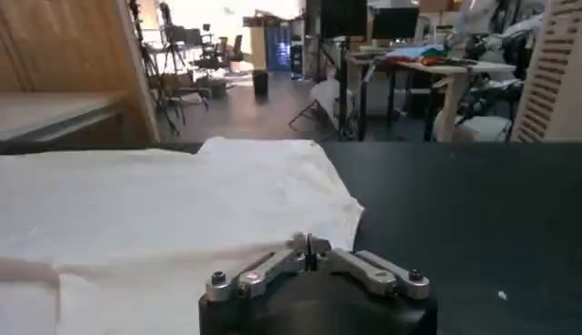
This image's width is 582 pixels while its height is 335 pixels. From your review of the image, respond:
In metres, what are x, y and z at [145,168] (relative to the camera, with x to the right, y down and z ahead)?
(-0.223, -0.004, 0.446)

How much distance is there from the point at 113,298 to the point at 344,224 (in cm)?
20.6

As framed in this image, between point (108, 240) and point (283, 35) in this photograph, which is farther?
point (283, 35)

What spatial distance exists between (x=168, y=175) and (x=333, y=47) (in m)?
3.63

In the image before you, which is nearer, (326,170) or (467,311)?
(467,311)

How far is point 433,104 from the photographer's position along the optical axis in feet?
6.97

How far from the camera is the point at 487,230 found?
283 millimetres

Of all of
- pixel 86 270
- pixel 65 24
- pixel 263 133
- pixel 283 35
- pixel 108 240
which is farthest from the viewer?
pixel 283 35

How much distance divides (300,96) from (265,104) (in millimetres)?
720

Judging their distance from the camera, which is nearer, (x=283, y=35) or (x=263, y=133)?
(x=263, y=133)

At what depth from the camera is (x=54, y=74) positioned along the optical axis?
123.1 cm

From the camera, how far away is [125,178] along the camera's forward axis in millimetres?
418

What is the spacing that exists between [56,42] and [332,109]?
7.864ft

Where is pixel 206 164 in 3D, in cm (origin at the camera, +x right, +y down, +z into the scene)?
(-13.0, -1.1, 44.8)

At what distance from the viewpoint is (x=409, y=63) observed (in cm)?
158.0

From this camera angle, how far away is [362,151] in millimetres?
475

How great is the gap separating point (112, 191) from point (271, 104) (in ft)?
13.78

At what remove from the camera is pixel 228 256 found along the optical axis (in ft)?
0.87

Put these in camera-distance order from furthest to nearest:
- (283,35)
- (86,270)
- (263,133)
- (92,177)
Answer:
(283,35)
(263,133)
(92,177)
(86,270)

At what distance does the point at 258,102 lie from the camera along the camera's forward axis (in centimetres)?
461.9

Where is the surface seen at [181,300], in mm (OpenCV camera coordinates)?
(-84, 97, 222)

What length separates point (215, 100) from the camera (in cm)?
488.8

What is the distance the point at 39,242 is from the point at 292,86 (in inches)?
223.61
